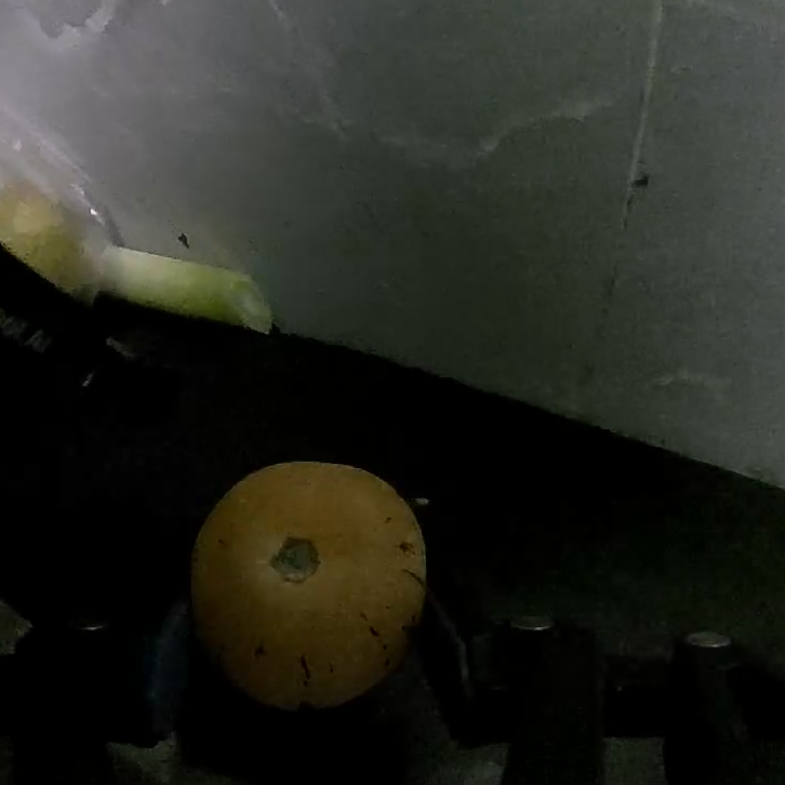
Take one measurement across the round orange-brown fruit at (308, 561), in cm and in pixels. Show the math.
Physical span: about 4.1 cm
Endpoints: (308, 462), (308, 705)
Apparent span = 705 - 462 = 243 px
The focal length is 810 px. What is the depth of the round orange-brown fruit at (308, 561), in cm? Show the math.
Depth = focal length * physical span / apparent span = 810 * 4.1 / 243 = 13.7 cm
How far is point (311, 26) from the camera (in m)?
0.23
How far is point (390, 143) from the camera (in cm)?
24.0
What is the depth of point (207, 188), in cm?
28.1
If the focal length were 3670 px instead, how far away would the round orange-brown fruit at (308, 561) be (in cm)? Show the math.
Depth = focal length * physical span / apparent span = 3670 * 4.1 / 243 = 61.9 cm
